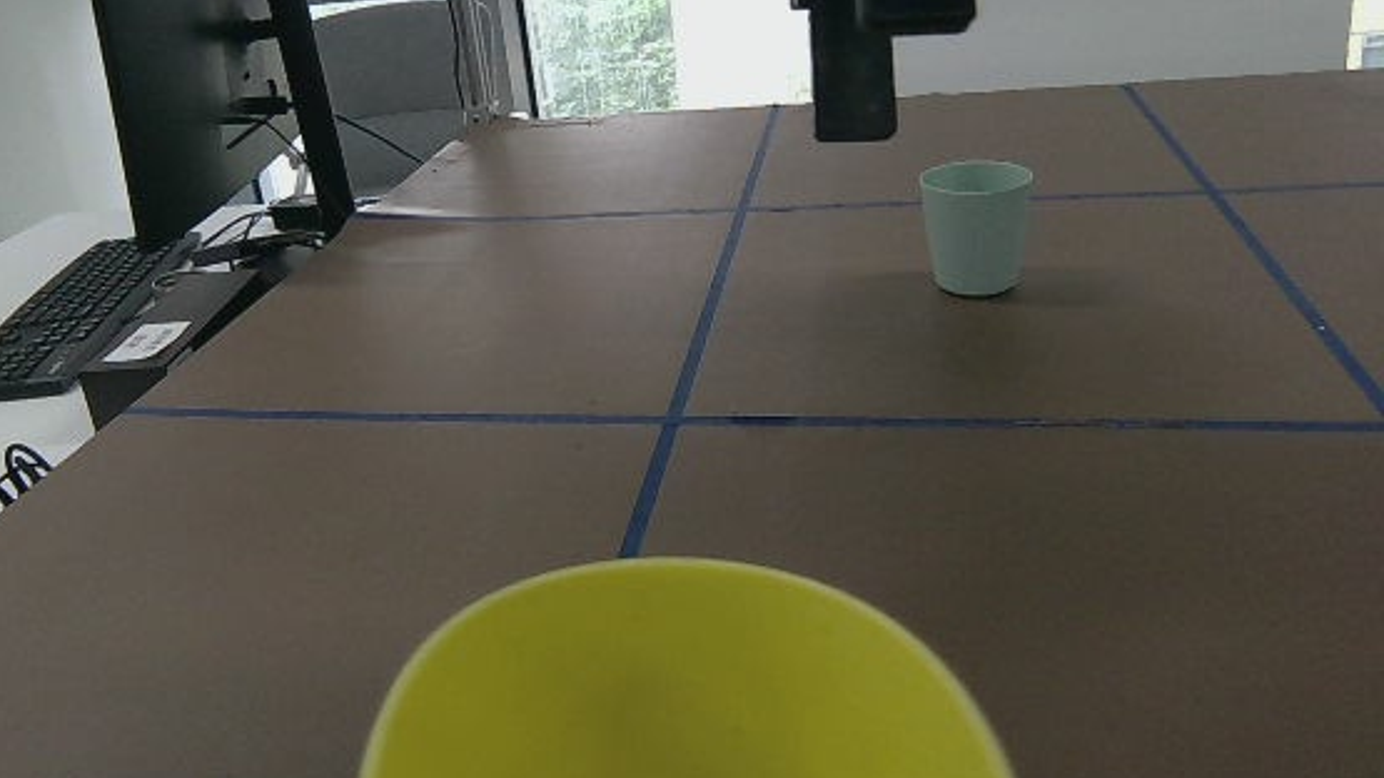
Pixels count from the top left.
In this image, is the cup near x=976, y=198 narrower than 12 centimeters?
Yes.

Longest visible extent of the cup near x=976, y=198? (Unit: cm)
~10.4 centimeters.

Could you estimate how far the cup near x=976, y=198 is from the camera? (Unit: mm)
~801 millimeters.

